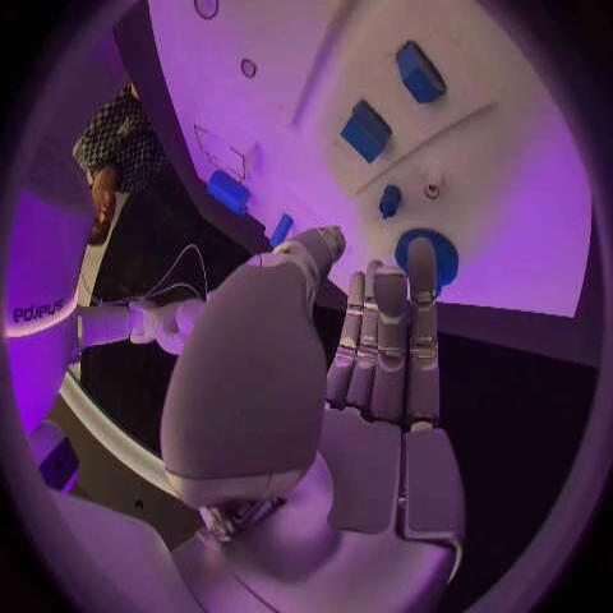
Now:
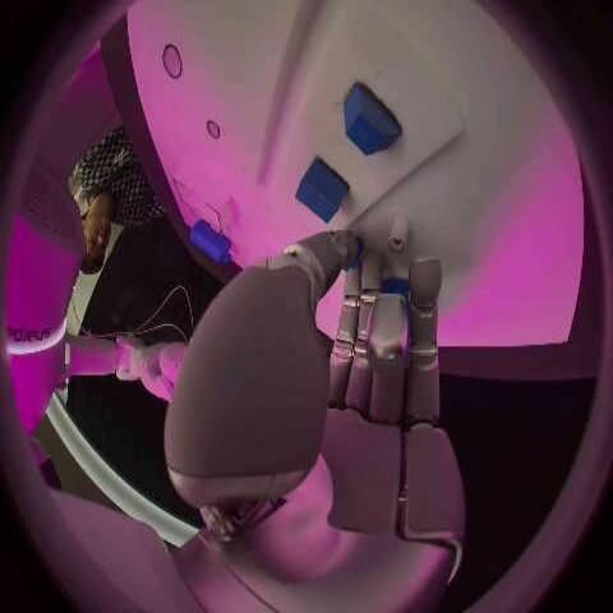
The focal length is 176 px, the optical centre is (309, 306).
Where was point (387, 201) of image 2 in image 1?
[424, 150]
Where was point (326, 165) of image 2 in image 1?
[371, 109]
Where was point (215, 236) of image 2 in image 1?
[234, 186]
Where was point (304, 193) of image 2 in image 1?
[349, 132]
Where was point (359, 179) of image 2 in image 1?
[401, 126]
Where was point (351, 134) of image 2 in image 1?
[406, 81]
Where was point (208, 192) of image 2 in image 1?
[234, 136]
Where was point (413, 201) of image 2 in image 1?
[448, 153]
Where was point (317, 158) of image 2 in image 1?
[362, 102]
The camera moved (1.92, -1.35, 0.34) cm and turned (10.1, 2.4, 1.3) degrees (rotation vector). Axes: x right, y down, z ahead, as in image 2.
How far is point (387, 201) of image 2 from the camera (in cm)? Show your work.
Same point in image 1: (424, 150)
Lens distortion: too large to triangulate
Depth by eye ~ 8.3 cm
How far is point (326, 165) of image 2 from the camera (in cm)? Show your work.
Same point in image 1: (371, 109)
Lens distortion: too large to triangulate
Depth by eye ~ 7.9 cm
